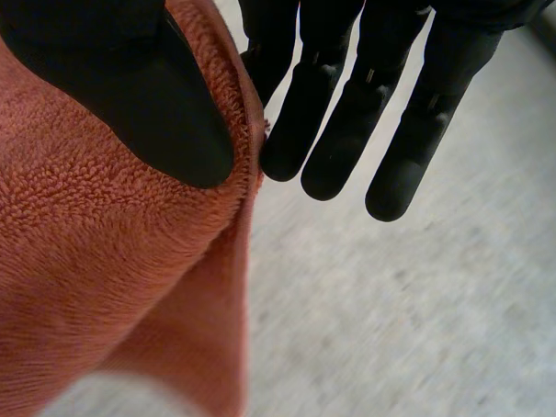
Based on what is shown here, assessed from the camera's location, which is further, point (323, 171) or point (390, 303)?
point (390, 303)

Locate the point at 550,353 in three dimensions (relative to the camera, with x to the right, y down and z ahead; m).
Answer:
(0.524, 0.279, 0.691)

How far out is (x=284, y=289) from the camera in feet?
1.847

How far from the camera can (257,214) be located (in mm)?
595

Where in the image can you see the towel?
[96,269]

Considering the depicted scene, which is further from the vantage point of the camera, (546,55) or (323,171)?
(546,55)

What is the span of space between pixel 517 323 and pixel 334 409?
42.1 centimetres

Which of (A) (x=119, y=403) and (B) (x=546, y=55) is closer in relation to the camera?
(A) (x=119, y=403)

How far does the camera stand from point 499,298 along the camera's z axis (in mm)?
700

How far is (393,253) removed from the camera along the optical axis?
0.655 m

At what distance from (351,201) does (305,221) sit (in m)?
0.106

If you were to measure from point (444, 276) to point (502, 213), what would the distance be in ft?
0.790

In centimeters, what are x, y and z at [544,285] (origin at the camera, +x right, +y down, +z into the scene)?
(56.0, 16.1, 75.3)

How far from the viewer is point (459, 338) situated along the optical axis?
0.638m

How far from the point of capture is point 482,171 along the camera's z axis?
0.816m

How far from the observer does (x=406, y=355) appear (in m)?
0.592

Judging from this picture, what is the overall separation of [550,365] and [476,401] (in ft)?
0.664

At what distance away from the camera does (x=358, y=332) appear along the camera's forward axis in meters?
0.579
